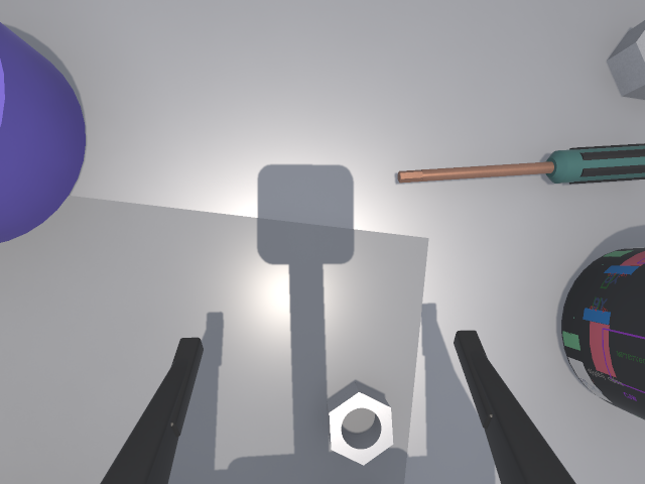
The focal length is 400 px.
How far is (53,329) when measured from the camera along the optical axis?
16.9cm

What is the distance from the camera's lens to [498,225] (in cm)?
18.4

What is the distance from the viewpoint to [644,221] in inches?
7.43

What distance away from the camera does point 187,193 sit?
0.576 feet

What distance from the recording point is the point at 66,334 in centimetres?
16.9

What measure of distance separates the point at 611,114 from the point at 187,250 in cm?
20.9

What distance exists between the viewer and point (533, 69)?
188mm

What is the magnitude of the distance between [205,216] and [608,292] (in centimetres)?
17.0

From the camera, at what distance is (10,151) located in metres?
0.13

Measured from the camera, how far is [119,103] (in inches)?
6.90

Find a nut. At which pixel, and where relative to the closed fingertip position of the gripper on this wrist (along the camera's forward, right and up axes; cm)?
(366, 440), offset (3.2, 1.7, -5.0)

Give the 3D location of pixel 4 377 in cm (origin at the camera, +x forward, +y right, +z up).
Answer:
(16.7, -13.4, -5.7)

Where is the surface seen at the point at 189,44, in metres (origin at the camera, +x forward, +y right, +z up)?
(0.178, -0.060, 0.089)

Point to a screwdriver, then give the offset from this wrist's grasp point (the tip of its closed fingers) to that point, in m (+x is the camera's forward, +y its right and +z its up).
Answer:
(555, 166), offset (0.038, 0.101, 0.067)

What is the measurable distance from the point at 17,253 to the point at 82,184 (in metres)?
0.04

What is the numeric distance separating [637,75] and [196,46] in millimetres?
200
